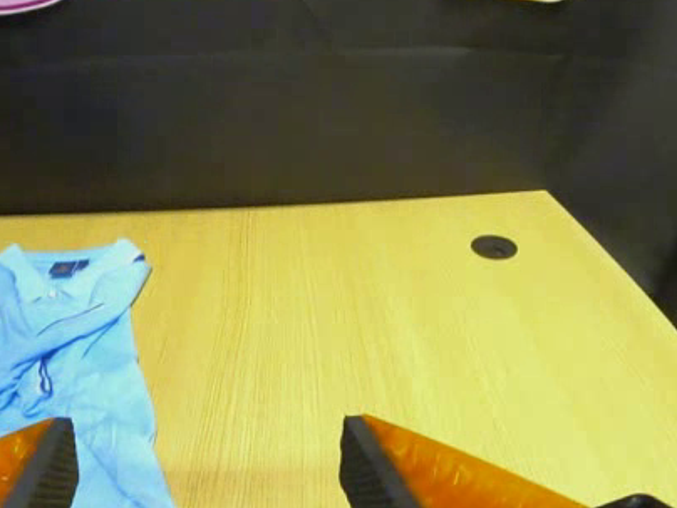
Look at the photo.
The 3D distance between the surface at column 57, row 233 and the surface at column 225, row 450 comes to 0.413 m.
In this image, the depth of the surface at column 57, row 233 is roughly 0.594 m.
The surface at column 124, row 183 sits 0.608 m from the camera.
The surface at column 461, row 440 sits 0.346 m from the camera.
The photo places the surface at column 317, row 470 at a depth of 0.326 m.
